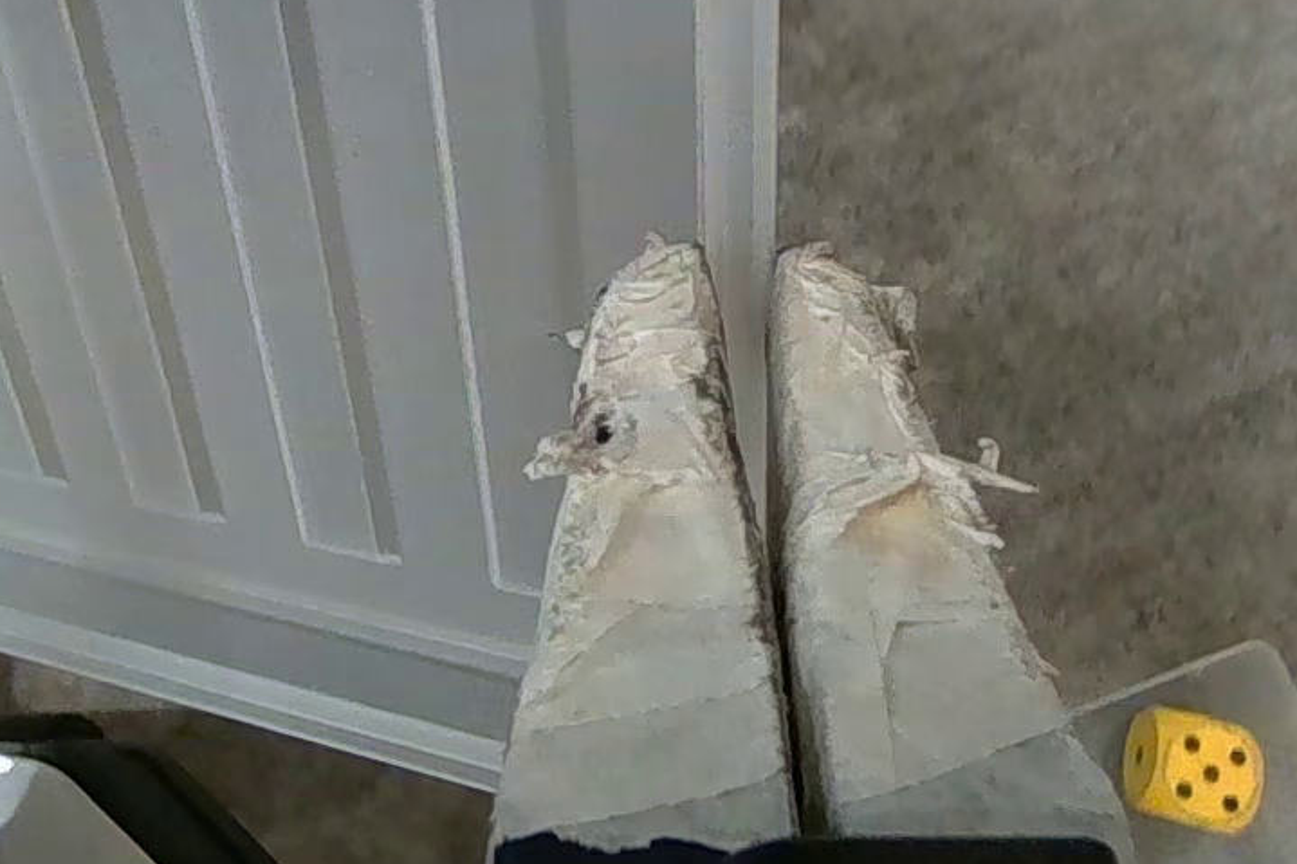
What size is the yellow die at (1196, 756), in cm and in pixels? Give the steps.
True size ≈ 5.1 cm
Edges: (1180, 823), (1207, 717)
Size in the image = √((1207 - 1180)² + (823 - 717)²) = 109 px
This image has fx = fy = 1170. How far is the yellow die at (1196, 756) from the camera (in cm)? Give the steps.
Distance from the camera = focal length × true size / size in the image = 1170 × 5.1 / 109 = 54.7 cm
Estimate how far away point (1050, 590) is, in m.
0.63
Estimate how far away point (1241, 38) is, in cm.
71.4
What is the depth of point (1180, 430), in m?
0.65
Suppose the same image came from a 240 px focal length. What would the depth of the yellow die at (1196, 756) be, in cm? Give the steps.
Distance from the camera = focal length × true size / size in the image = 240 × 5.1 / 109 = 11.2 cm
